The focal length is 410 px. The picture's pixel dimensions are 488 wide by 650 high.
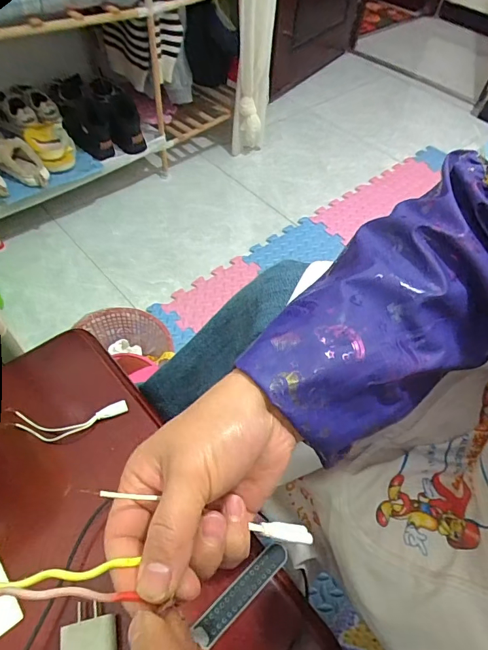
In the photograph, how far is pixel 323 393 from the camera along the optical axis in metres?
0.23

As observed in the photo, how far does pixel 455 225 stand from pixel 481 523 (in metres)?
0.22

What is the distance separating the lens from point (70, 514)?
1.366 ft

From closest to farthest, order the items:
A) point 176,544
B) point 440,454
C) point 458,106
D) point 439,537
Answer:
point 176,544, point 439,537, point 440,454, point 458,106

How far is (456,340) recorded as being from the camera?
0.26 m

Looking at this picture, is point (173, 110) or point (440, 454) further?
point (173, 110)

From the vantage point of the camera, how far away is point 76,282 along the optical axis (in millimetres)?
1026

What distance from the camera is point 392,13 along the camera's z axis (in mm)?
1561

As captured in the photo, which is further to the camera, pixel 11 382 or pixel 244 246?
pixel 244 246

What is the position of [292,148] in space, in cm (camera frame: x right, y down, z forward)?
(16.2, -58.7, 137.6)

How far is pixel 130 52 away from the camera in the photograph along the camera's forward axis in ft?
3.06

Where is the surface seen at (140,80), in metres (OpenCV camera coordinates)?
(-0.258, -0.609, 1.027)

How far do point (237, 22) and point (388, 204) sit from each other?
2.322 feet

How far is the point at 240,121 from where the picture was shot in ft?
3.94

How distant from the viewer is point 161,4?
0.78 meters

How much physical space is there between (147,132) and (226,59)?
27.4 centimetres

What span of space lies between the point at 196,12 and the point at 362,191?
73.4 cm

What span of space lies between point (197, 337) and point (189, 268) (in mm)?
715

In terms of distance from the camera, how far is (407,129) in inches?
58.79

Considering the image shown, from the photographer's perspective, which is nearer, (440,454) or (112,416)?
(440,454)

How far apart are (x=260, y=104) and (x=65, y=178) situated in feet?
2.25

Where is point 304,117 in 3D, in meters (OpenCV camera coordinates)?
(0.209, -0.717, 1.426)

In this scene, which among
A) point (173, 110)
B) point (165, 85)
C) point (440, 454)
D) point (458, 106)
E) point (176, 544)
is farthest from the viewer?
point (458, 106)
